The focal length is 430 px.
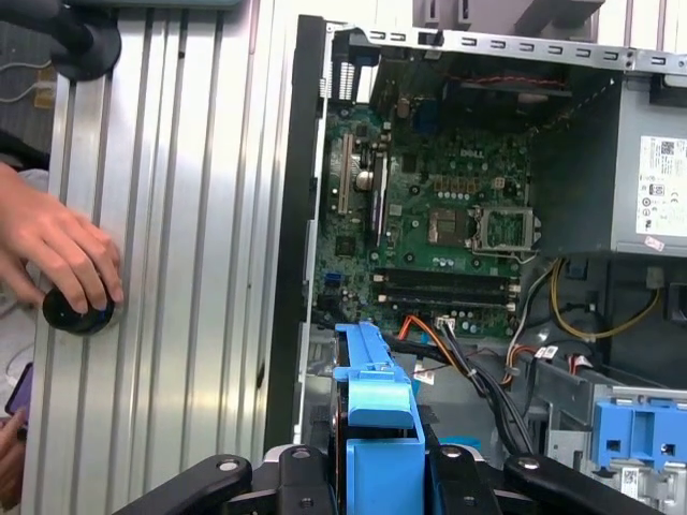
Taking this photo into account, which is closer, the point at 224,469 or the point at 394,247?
the point at 224,469

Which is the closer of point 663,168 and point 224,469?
point 224,469

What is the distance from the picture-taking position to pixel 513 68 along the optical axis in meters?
0.328

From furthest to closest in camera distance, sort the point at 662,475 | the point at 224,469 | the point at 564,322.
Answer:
the point at 564,322 > the point at 662,475 > the point at 224,469

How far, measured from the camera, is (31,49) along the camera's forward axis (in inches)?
52.63

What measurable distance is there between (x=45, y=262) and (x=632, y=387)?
0.525m

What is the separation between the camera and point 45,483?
1.553ft

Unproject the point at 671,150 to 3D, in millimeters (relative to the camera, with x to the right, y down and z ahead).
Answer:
(263, -89, 335)

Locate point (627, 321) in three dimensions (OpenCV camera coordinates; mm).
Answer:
(282, 58, 415)

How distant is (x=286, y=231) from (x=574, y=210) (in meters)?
0.267

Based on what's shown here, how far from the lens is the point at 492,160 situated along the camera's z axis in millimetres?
473

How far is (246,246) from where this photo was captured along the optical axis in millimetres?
483

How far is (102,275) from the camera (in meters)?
0.445

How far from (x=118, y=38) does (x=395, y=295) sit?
0.429 m

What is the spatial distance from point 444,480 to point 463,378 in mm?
401

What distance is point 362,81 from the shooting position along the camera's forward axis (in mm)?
453

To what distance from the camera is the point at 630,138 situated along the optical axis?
0.334m

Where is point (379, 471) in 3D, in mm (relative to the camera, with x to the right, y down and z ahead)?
(10, 56, 114)

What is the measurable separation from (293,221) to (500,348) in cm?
29.6

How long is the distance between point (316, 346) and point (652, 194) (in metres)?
0.325

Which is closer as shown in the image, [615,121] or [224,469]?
[224,469]

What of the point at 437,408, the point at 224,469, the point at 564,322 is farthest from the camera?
the point at 437,408

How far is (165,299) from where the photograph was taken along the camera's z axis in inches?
18.91
